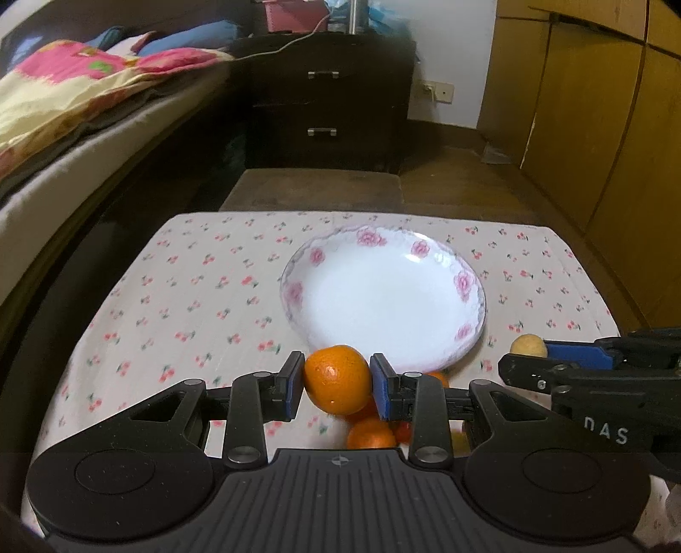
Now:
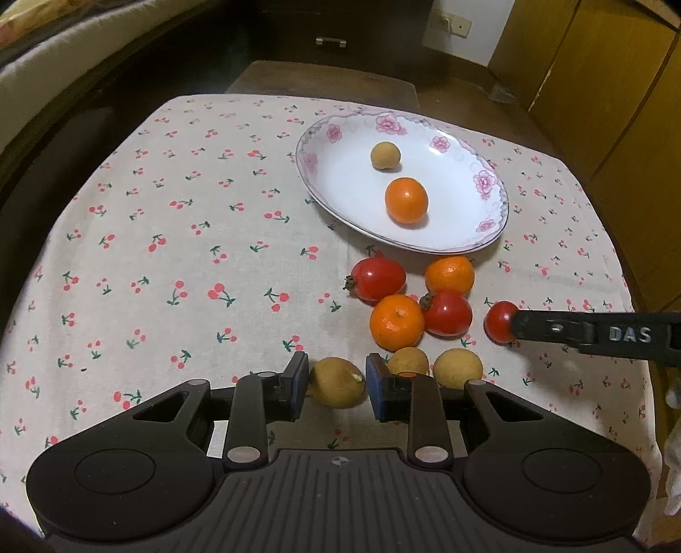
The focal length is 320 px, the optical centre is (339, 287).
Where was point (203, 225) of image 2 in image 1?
[205, 357]
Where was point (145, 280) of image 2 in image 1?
hidden
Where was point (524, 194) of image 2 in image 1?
[510, 279]
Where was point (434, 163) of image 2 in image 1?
[415, 271]
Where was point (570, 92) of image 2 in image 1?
[556, 141]
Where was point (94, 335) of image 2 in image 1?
hidden
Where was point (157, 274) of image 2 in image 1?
hidden
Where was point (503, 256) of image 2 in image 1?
[486, 354]
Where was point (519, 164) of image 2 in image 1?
[504, 247]
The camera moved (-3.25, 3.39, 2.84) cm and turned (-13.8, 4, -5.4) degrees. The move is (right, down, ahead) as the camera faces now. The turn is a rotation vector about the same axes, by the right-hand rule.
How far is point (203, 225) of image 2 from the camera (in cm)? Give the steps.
Same point in image 1: (205, 357)
Lens distortion: too large to triangulate
Depth ~ 22.1 cm
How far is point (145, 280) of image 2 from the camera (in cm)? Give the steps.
Same point in image 1: hidden, so can't triangulate
Depth ~ 19.0 cm
